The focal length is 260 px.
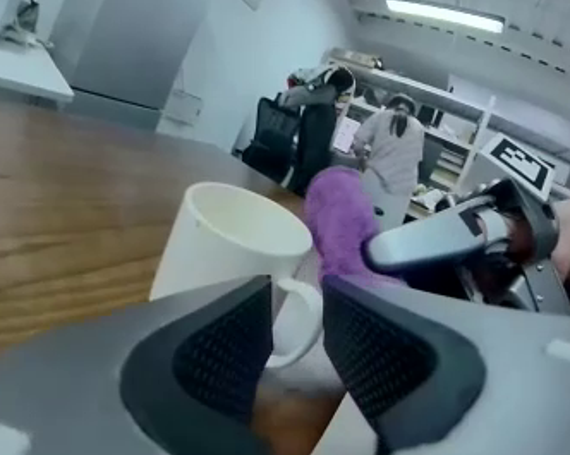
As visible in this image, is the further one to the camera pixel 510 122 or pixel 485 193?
pixel 510 122

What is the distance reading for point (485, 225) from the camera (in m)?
0.151

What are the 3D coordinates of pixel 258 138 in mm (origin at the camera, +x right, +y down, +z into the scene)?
(-249, -799, 2235)

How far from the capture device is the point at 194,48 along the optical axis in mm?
1416

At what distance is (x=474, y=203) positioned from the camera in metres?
0.156

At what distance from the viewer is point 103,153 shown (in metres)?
0.340

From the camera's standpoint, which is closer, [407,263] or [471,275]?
[407,263]

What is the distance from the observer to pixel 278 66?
2153 mm

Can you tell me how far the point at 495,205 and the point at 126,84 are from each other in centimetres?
132.8

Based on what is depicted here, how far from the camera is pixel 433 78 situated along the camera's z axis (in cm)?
308.7

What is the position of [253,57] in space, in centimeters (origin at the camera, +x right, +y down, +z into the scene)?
(-28.7, -141.1, 184.2)

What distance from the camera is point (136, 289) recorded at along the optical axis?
0.619ft

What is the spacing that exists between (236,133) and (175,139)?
177.4 centimetres

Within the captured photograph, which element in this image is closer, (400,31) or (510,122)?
(510,122)

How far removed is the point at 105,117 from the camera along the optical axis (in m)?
0.969

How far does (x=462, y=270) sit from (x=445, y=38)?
4.046m

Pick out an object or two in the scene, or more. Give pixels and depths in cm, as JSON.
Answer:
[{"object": "mug", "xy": [230, 246], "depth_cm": 12.3}]

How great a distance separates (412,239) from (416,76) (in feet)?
14.247
